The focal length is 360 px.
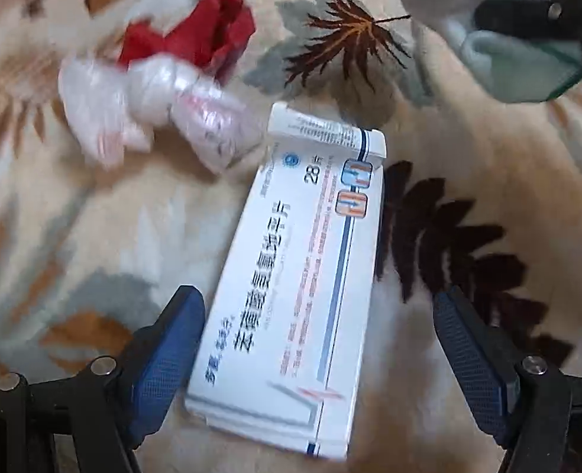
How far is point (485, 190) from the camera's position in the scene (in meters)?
0.15

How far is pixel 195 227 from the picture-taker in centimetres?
14.5

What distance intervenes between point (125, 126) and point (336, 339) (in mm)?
118

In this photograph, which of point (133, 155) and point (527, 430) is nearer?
point (527, 430)

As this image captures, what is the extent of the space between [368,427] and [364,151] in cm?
11.2

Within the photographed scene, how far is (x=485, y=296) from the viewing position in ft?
0.41

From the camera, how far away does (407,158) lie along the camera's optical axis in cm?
16.3

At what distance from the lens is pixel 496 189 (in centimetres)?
15.1

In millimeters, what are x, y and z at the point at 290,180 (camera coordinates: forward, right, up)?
(151, 0, 23)

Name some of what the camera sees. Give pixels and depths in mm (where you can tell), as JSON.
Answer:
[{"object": "leaf-patterned blanket", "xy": [530, 167], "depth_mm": 158}, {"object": "red wrapper", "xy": [198, 34], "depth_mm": 165}, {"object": "white medicine box", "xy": [298, 290], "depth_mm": 128}, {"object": "crumpled clear plastic bag", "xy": [145, 108]}]

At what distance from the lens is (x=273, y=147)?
0.530 ft

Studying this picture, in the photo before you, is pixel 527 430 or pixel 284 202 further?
pixel 284 202

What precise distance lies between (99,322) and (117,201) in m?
0.06

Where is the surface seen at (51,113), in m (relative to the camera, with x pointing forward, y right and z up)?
(0.170, -0.142, 0.066)

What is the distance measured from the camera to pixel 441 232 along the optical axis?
14.2 cm

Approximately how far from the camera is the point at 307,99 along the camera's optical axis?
0.607ft

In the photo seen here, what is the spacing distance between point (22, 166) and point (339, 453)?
0.19 meters

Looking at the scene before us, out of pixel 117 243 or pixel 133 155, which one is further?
pixel 133 155
